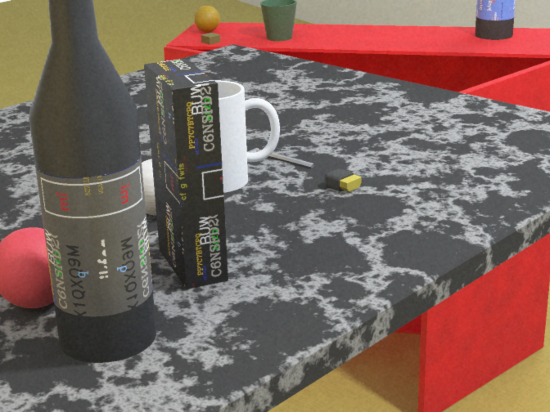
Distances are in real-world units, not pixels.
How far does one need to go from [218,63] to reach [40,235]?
0.762 metres

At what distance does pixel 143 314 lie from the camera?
0.733 m

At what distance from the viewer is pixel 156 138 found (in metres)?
0.833

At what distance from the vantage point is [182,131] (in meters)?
0.775

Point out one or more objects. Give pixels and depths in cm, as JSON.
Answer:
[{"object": "ball", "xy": [23, 269], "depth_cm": 76.8}, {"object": "plug", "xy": [342, 180], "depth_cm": 101.2}, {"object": "box", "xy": [187, 171], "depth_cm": 78.9}, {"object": "hex key", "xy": [286, 158], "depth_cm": 109.9}]

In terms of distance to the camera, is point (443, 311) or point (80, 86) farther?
point (443, 311)

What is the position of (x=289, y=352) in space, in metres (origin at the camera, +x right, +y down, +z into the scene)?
(0.011, 0.111, 0.734)

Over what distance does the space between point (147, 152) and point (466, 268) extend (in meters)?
0.437

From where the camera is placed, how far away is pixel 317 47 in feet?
6.451

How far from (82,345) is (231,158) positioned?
343mm

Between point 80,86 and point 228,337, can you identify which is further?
point 228,337

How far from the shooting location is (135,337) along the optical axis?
28.79 inches

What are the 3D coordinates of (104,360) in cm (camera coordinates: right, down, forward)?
(-12.8, 11.6, 72.7)

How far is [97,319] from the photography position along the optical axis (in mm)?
713

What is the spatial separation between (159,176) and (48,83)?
20.6cm

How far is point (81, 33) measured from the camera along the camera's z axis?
0.652 metres

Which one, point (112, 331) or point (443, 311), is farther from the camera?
point (443, 311)

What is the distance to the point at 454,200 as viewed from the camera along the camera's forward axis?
0.989m
